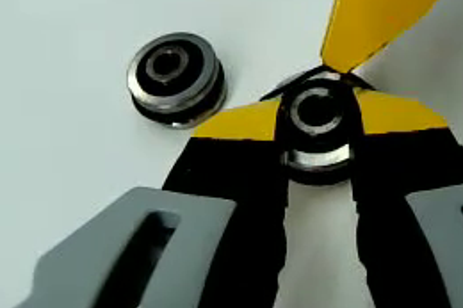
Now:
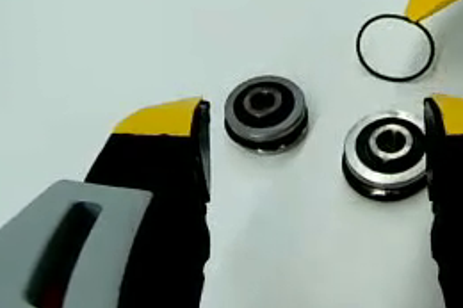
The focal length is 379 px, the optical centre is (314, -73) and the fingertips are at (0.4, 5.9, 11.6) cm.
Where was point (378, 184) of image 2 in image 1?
[304, 165]
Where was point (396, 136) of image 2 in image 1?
[323, 103]
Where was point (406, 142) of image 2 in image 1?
[335, 112]
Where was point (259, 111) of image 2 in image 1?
[163, 76]
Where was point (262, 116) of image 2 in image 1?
[167, 82]
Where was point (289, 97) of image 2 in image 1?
[197, 56]
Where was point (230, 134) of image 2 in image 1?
[136, 106]
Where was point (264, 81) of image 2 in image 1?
[171, 39]
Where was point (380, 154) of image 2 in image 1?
[304, 127]
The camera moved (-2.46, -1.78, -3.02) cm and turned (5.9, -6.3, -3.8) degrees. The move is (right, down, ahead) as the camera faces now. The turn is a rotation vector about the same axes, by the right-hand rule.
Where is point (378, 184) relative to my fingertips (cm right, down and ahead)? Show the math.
Same point in image 1: (304, 165)
Lens distortion: too large to triangulate
Depth by eye ≈ 12.9 cm
Right of the camera ≈ 2.6 cm
Down from the camera ≈ 10.6 cm
From the fingertips = (right, down, depth) - fingertips = (2.6, 10.6, 12.9) - (0.4, 5.9, 11.6) = (2.2, 4.7, 1.3) cm
Would the fingertips close on that exact spot? no
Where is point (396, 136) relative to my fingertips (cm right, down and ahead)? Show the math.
Same point in image 1: (323, 103)
Lens distortion: too large to triangulate
Depth by eye ≈ 14.8 cm
Right of the camera ≈ 3.6 cm
Down from the camera ≈ 9.3 cm
From the fingertips = (right, down, depth) - fingertips = (3.6, 9.3, 14.8) - (0.4, 5.9, 11.6) = (3.2, 3.4, 3.2) cm
Would the fingertips close on that exact spot? no
